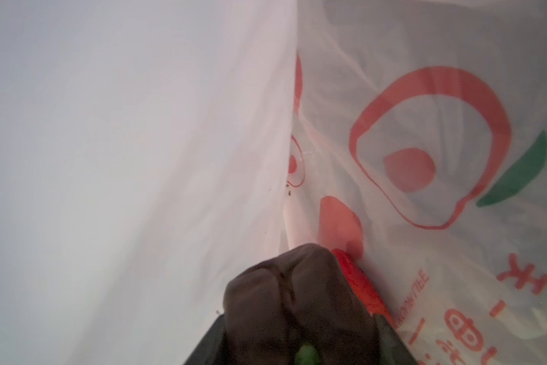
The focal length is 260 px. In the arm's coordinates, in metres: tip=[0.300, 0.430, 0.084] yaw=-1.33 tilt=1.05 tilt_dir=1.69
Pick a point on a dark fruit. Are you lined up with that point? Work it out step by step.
Dark fruit: pixel (286, 298)
Where the gripper would land if it went straight down: (418, 269)
Error right in the image ≈ 0.010 m (measured parallel to the ground, though from here the point appears left of the landing spot)
Error up in the image ≈ 0.026 m (measured parallel to the ground, though from here the point appears below the landing spot)
Image right, in the arm's axes = (cos(yaw), sin(yaw)) = (cos(-1.33), sin(-1.33)) = (0.238, -0.971)
Image up, in the arm's axes = (-sin(yaw), cos(yaw)) = (0.971, 0.238)
Move = error right × image right + error up × image up = 0.010 × (0.238, -0.971) + 0.026 × (0.971, 0.238) = (0.028, -0.004) m
New position = tip + move = (0.300, 0.430) + (0.028, -0.004) = (0.328, 0.426) m
Distance to move = √(0.028² + (-0.004)²) = 0.028 m
Lined up (within 0.02 m)? 0.028 ≥ 0.02, so no
